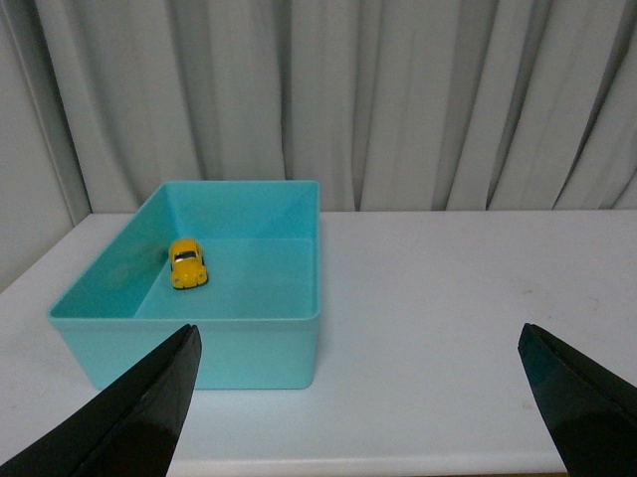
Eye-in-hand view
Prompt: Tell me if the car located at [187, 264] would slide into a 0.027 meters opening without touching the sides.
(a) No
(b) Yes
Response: a

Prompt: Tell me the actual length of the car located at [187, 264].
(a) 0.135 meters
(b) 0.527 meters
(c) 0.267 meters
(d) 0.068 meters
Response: d

